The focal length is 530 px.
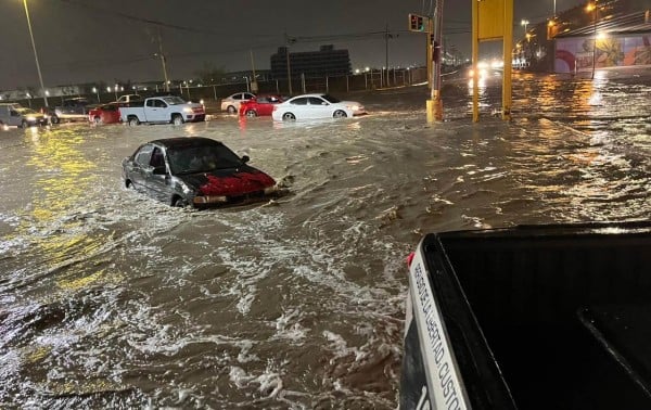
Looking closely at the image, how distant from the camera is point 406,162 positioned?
13102 mm

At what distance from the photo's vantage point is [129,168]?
442 inches

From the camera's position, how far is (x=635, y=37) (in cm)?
5431

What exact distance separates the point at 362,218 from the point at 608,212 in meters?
3.61

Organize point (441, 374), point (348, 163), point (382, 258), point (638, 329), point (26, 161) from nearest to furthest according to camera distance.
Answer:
1. point (441, 374)
2. point (638, 329)
3. point (382, 258)
4. point (348, 163)
5. point (26, 161)

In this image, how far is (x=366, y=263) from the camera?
6.57 meters

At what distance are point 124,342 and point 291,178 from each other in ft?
25.0

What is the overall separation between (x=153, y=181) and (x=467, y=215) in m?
5.70

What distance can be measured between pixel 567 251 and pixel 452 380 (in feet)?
3.48

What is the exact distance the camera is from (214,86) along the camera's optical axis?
59.9 m

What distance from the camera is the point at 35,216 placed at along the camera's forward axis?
1015 centimetres

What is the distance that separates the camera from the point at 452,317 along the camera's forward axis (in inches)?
59.9

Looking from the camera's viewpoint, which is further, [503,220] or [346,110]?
[346,110]

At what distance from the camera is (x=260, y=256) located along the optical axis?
23.1 feet

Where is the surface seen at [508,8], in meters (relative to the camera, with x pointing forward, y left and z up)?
(18.55, -6.34, 6.83)

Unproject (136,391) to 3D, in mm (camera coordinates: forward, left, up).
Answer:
(4117, 1457, -1432)

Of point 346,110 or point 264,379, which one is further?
point 346,110

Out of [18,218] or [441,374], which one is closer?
[441,374]

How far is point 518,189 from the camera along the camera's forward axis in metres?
9.57

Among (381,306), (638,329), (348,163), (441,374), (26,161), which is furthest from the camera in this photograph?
(26,161)

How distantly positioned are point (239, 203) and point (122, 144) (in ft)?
44.9

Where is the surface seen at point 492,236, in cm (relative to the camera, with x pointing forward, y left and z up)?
(218, -68, -13)

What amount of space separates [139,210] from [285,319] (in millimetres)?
5561
